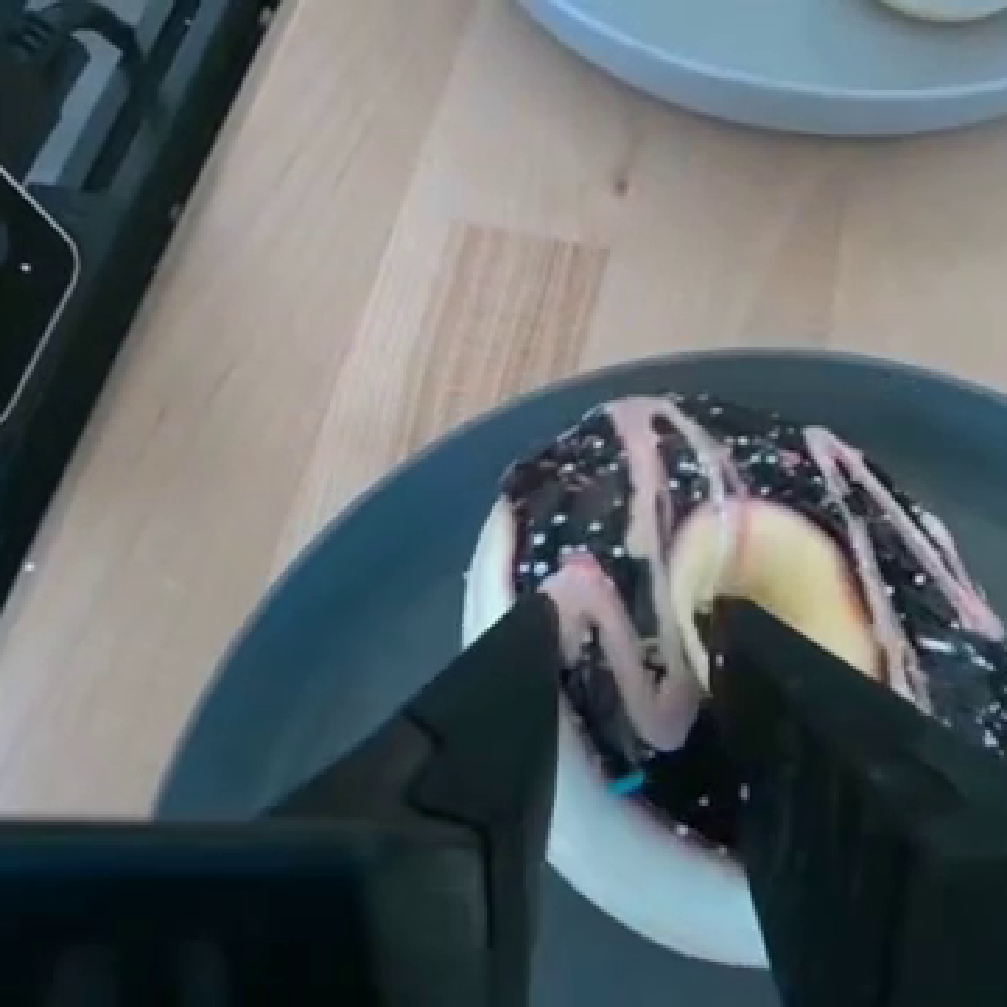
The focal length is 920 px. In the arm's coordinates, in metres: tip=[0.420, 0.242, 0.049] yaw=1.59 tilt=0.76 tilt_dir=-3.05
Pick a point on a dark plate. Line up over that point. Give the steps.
Dark plate: at (306, 672)
Going straight down, the gripper lands at: (642, 657)
Error right in the image ≈ -0.055 m
Error up in the image ≈ 0.007 m
Image right, in the arm's axes = (cos(yaw), sin(yaw)) = (cos(1.59), sin(1.59)) = (-0.019, 1.000)
Image up, in the arm's axes = (-sin(yaw), cos(yaw)) = (-1.000, -0.019)
Move = error right · image right + error up · image up = -0.055 · (-0.019, 1.000) + 0.007 · (-1.000, -0.019) = (-0.006, -0.055) m
New position = tip + move = (0.420, 0.242) + (-0.006, -0.055) = (0.414, 0.187) m
Length of the move = √((-0.006)² + (-0.055)²) = 0.055 m
Already lined up (within 0.02 m)? 0.055 ≥ 0.02, so no
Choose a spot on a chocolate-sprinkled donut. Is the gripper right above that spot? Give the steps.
Chocolate-sprinkled donut: at (781, 493)
Going straight down, the gripper lands at: (642, 657)
Error right in the image ≈ 0.018 m
Error up in the image ≈ 0.023 m
Image right, in the arm's axes = (cos(yaw), sin(yaw)) = (cos(1.59), sin(1.59)) = (-0.019, 1.000)
Image up, in the arm's axes = (-sin(yaw), cos(yaw)) = (-1.000, -0.019)
Move = error right · image right + error up · image up = 0.018 · (-0.019, 1.000) + 0.023 · (-1.000, -0.019) = (-0.023, 0.018) m
New position = tip + move = (0.420, 0.242) + (-0.023, 0.018) = (0.397, 0.260) m
Length of the move = √((-0.023)² + 0.018²) = 0.029 m
Lined up (within 0.02 m)? 0.029 ≥ 0.02, so no
